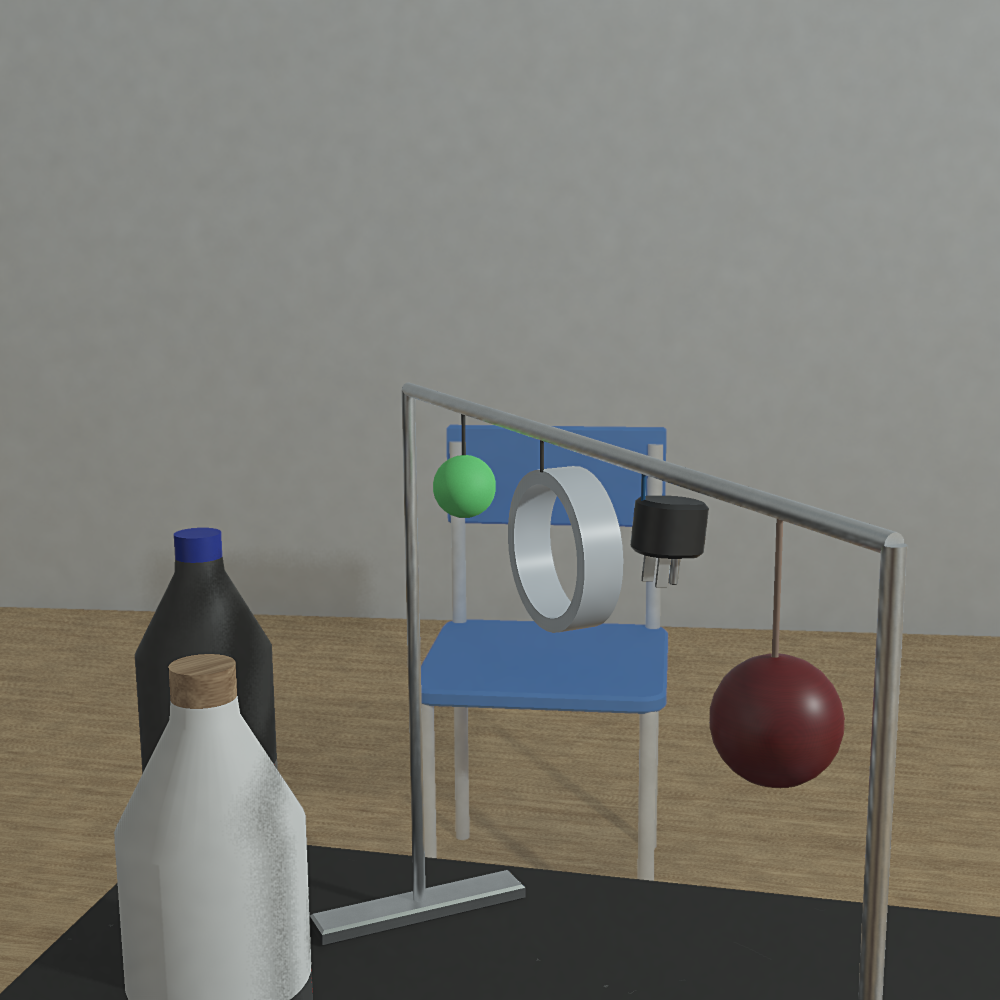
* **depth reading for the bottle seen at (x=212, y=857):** 0.61 meters.
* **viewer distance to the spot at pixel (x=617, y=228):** 4.01 meters.
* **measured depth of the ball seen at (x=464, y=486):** 0.86 meters.
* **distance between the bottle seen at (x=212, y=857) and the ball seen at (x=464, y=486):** 0.31 meters.
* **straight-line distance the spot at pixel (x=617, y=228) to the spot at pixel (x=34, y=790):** 2.19 meters.
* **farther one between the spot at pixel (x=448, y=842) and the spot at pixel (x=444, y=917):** The spot at pixel (x=448, y=842).
